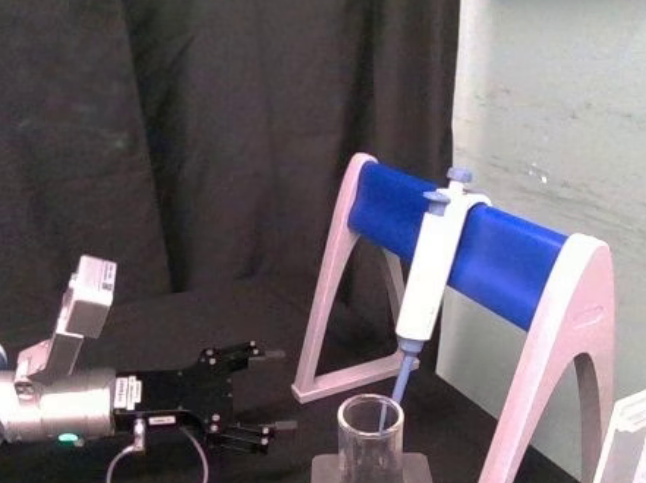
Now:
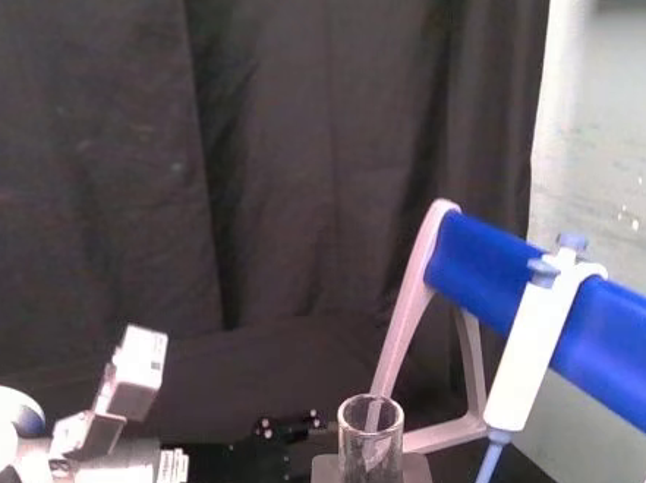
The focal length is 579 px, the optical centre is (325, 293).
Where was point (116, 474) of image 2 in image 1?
[77, 397]
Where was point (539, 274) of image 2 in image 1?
[433, 203]
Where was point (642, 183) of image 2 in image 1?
[548, 141]
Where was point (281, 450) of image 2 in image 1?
[225, 374]
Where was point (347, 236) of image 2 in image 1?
[286, 201]
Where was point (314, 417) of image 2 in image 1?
[253, 347]
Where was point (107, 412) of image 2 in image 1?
[66, 330]
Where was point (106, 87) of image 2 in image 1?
[46, 60]
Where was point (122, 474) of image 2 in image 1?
[82, 397]
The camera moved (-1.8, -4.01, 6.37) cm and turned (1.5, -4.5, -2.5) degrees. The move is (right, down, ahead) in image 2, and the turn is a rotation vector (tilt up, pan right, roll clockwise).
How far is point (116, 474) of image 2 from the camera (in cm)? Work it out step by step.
Match in image 1: (77, 397)
Lens distortion: small
Without the rotation = (77, 397) rotated by (-1.5, 4.5, 2.5) degrees = (124, 400)
Disparity in y = 400 - 474 = -74 px
Pixels from centre = 400 - 293 = 107 px
Depth = (focal length * move down - pixels from centre * move ahead) / disparity = (579 * (-4.01) - 107 * 6.37) / (-74) = (-2321.79 - 681.59) / (-74) = -3003.38 / (-74) = 40.6 cm
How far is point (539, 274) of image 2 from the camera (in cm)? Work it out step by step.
Match in image 1: (433, 203)
Lens distortion: small
Without the rotation = (433, 203) rotated by (-1.5, 4.5, 2.5) degrees = (484, 223)
Disparity in x = 484 - 539 = -55 px
Pixels from centre = 484 - 325 = 159 px
Depth = (focal length * move right - pixels from centre * move ahead) / disparity = (579 * (-1.8) - 159 * 6.37) / (-55) = (-1042.2 - 1012.83) / (-55) = -2055.03 / (-55) = 37.4 cm
